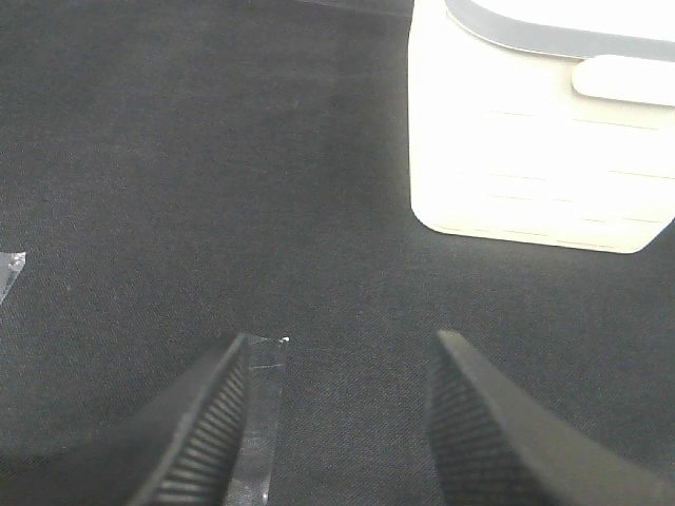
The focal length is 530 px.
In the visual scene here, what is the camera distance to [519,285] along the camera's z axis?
433 millimetres

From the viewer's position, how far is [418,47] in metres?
0.49

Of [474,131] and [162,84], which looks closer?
[474,131]

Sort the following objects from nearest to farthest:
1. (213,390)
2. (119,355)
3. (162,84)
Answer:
(213,390) < (119,355) < (162,84)

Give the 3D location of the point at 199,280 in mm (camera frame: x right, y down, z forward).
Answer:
(-106, 36, 407)

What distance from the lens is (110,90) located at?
535 millimetres

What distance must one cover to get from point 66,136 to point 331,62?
0.29 metres

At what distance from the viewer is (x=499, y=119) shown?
1.164 ft

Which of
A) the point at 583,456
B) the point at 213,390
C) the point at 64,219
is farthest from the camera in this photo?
the point at 64,219

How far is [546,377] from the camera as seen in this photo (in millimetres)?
384

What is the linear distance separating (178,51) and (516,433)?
59.5cm

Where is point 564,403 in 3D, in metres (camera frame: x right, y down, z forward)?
(0.159, 0.118, 0.373)

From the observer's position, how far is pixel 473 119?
359 mm

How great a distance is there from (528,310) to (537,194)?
0.09 meters

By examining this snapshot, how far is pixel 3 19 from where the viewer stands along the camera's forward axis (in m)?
0.59

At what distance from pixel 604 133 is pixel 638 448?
8.38 inches

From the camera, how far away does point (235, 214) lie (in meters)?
0.45

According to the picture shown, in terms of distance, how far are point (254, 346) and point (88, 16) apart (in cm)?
46.3

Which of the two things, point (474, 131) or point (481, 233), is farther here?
point (481, 233)

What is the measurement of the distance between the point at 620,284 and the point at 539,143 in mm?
161

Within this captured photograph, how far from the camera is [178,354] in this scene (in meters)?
0.37

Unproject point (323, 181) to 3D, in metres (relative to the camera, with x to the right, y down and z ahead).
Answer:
(-0.013, -0.049, 0.485)
